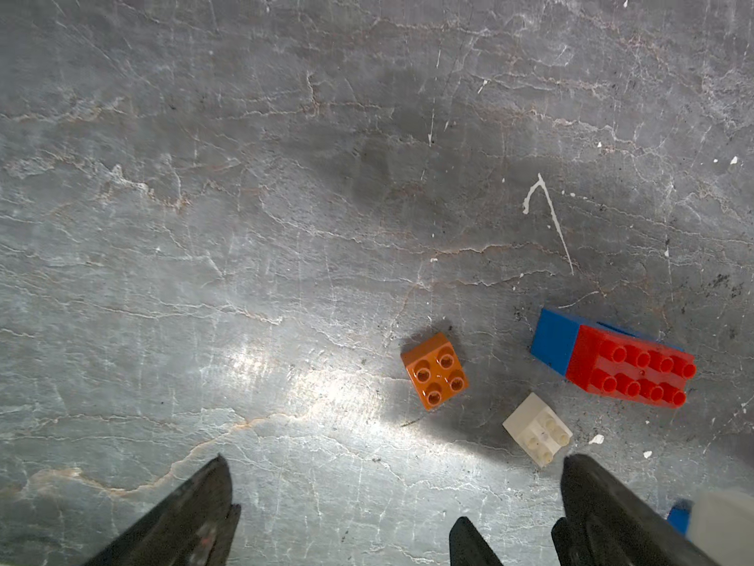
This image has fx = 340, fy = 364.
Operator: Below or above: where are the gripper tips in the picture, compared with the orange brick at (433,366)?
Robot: Below.
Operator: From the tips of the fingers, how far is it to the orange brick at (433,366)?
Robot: 114 millimetres.
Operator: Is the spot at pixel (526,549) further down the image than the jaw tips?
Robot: Yes.
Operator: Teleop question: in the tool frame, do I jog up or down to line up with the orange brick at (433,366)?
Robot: Down.
